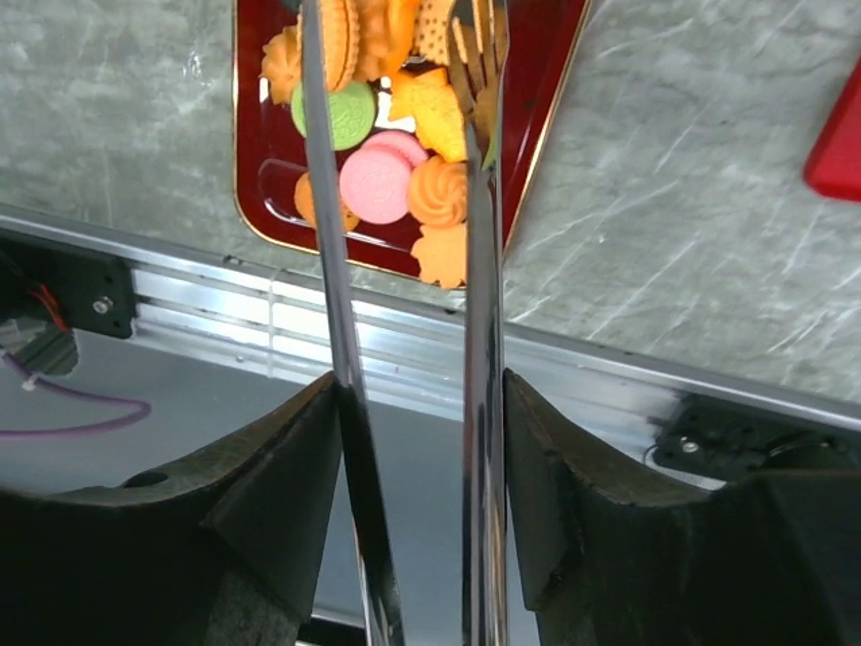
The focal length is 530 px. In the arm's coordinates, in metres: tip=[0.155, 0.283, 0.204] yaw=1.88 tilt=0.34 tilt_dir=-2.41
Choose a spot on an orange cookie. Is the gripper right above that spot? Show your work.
Orange cookie: pixel (437, 182)
Going straight down, the gripper lands at: (421, 385)
Offset right in the picture ≈ -0.022 m, ignoring height (the point only appears right of the landing spot because of the viewpoint)
Offset up in the picture ≈ 0.002 m
Picture right, in the arm's axes = (cos(yaw), sin(yaw)) = (cos(1.88), sin(1.88)) = (-0.304, 0.953)
Picture up, in the arm's axes = (-sin(yaw), cos(yaw)) = (-0.953, -0.304)
Move = offset right × picture right + offset up × picture up = -0.022 × (-0.304, 0.953) + 0.002 × (-0.953, -0.304) = (0.005, -0.022) m
Target = tip + move = (0.155, 0.283) + (0.005, -0.022) = (0.160, 0.261) m
Length of the move = √(0.005² + (-0.022)²) = 0.023 m
Lined up (within 0.02 m)? 0.023 ≥ 0.02, so no
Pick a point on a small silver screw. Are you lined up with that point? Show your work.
Small silver screw: pixel (102, 306)
Going straight down, the gripper lands at: (421, 385)
Offset right in the picture ≈ -0.271 m
Offset up in the picture ≈ -0.101 m, ignoring height (the point only appears above the landing spot because of the viewpoint)
Picture right, in the arm's axes = (cos(yaw), sin(yaw)) = (cos(1.88), sin(1.88)) = (-0.304, 0.953)
Picture up, in the arm's axes = (-sin(yaw), cos(yaw)) = (-0.953, -0.304)
Move = offset right × picture right + offset up × picture up = -0.271 × (-0.304, 0.953) + (-0.101) × (-0.953, -0.304) = (0.179, -0.228) m
Target = tip + move = (0.155, 0.283) + (0.179, -0.228) = (0.334, 0.055) m
Length of the move = √(0.179² + (-0.228)²) = 0.290 m
Lined up (within 0.02 m)? 0.290 ≥ 0.02, so no
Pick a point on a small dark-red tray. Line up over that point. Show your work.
Small dark-red tray: pixel (832, 171)
Going straight down, the gripper lands at: (421, 385)
Offset right in the picture ≈ 0.186 m
Offset up in the picture ≈ 0.012 m
Picture right, in the arm's axes = (cos(yaw), sin(yaw)) = (cos(1.88), sin(1.88)) = (-0.304, 0.953)
Picture up, in the arm's axes = (-sin(yaw), cos(yaw)) = (-0.953, -0.304)
Move = offset right × picture right + offset up × picture up = 0.186 × (-0.304, 0.953) + 0.012 × (-0.953, -0.304) = (-0.068, 0.174) m
Target = tip + move = (0.155, 0.283) + (-0.068, 0.174) = (0.087, 0.457) m
Length of the move = √((-0.068)² + 0.174²) = 0.187 m
Lined up before the move (within 0.02 m)? 0.187 ≥ 0.02, so no
